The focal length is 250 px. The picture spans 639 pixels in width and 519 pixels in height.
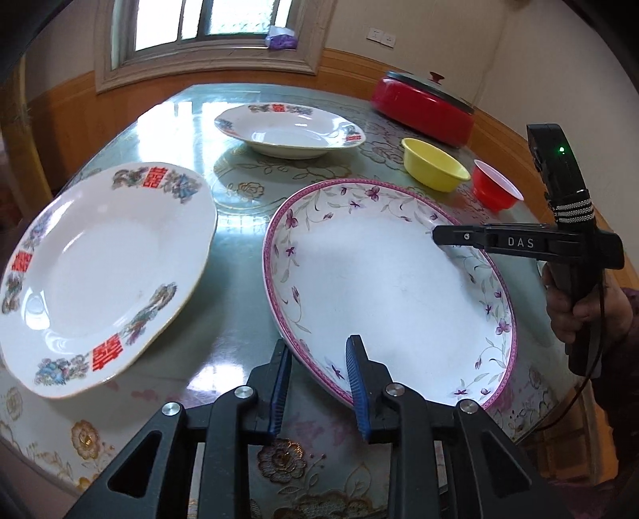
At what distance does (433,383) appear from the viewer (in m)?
0.13

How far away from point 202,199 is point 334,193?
10.6 centimetres

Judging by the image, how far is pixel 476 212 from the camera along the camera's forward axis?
0.32 meters

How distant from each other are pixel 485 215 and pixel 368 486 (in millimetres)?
406

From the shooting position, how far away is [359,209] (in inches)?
8.13

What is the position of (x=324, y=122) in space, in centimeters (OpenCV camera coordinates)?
(1.0, -24.7, 33.0)

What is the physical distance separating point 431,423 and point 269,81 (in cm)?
152.2

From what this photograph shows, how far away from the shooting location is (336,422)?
12.1 centimetres

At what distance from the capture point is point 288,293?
0.14 m

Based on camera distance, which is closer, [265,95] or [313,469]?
[313,469]

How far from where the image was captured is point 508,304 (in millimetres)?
163

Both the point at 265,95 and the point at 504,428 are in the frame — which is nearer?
the point at 504,428

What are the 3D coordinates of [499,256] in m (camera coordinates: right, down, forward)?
(0.242, -0.030, 0.263)

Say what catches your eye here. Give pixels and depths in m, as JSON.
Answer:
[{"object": "table", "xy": [235, 331], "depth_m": 0.141}]

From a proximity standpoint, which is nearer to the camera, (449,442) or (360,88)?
(449,442)

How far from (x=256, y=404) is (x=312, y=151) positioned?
0.25m

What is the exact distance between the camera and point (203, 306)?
145 mm

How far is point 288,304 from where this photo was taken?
139 mm
